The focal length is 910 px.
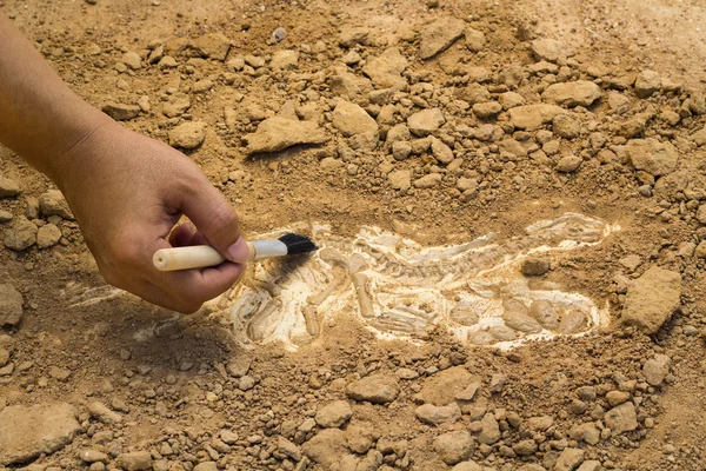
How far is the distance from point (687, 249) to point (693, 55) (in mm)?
821

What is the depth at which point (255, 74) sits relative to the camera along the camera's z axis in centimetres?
286

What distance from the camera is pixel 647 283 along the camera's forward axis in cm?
232

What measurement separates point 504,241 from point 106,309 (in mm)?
1089

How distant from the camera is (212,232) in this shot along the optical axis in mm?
2100

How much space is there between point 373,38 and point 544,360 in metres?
1.24

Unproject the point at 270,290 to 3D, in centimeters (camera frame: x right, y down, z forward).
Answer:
(-22, 15, 247)

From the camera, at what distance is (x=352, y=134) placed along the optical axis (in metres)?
2.69

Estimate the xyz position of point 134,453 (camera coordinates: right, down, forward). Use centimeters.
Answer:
(-48, 48, 200)

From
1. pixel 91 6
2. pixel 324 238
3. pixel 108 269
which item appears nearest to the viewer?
pixel 108 269

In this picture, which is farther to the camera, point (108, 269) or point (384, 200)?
point (384, 200)

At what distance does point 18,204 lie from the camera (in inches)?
99.9

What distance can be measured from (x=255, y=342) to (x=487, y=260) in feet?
2.22

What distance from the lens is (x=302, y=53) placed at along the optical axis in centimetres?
292

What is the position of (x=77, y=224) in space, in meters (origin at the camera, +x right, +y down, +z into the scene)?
(-0.76, -0.03, 2.51)

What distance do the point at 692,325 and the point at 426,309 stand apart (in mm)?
670

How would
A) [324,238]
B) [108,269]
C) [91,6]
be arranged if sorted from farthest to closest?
[91,6] → [324,238] → [108,269]

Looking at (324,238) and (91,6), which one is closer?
(324,238)

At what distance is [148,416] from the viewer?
2115 millimetres

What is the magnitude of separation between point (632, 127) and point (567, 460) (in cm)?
111

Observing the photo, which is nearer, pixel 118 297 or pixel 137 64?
pixel 118 297

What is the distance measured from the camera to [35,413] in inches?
81.4

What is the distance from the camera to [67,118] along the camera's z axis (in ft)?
7.06
